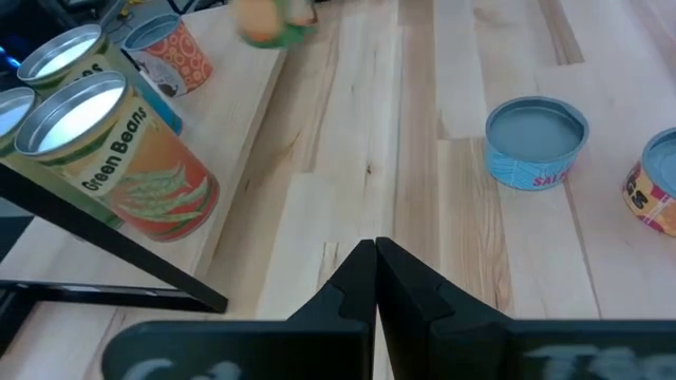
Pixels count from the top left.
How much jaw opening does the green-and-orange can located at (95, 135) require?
Roughly 2.5 inches

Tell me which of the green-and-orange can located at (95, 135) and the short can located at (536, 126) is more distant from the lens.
The short can

